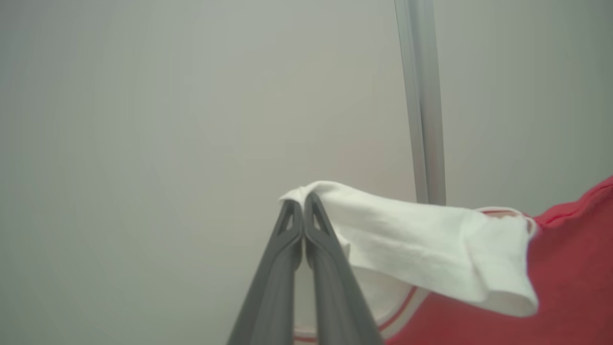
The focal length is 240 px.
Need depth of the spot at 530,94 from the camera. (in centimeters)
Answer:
48.5cm
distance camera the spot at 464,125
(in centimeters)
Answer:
47.0cm
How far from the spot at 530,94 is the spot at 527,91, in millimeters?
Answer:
11mm
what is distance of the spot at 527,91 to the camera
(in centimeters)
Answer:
48.2cm
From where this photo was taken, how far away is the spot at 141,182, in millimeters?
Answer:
356mm
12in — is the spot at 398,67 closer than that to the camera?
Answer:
No
